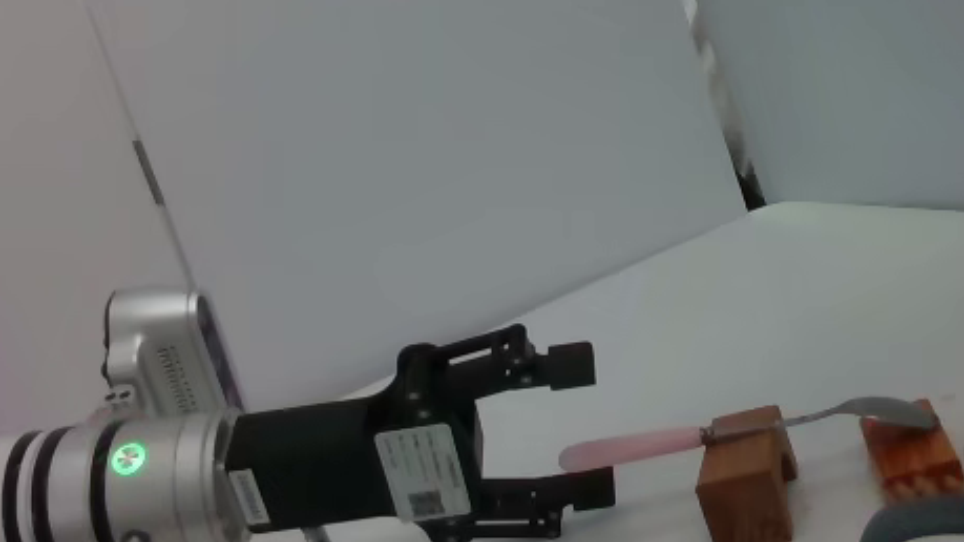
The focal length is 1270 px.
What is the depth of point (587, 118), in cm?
95.8
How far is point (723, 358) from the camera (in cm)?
69.3
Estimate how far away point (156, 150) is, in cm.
83.5
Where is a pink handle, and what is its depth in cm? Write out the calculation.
Pixel: (589, 454)
Edges: (559, 461), (699, 435)
Span in pixels = √((699 - 559)² + (461 - 435)²) = 142 px
Actual span ≈ 6.2 cm
Distance = focal length × actual span / span in pixels = 1270 × 6.2 / 142 = 55.5 cm
